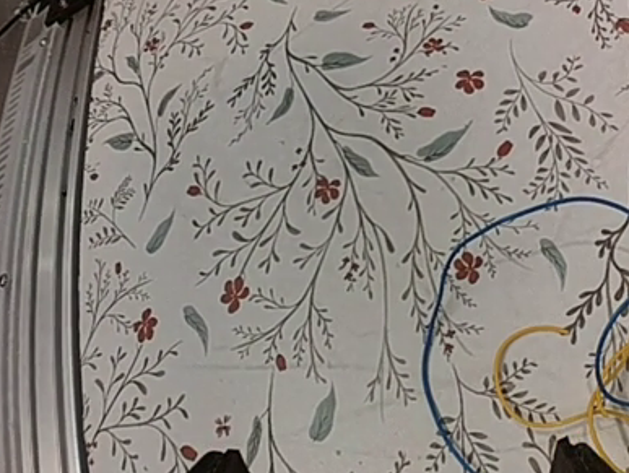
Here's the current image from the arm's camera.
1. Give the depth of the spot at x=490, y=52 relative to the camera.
Depth: 0.280 m.
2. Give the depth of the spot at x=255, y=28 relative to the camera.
Depth: 0.373 m.
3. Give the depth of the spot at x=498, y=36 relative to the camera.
Depth: 0.282 m.
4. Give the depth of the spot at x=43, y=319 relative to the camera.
Depth: 0.354 m.
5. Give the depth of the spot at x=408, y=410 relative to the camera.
Depth: 0.229 m.
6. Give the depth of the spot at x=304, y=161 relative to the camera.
Depth: 0.305 m.
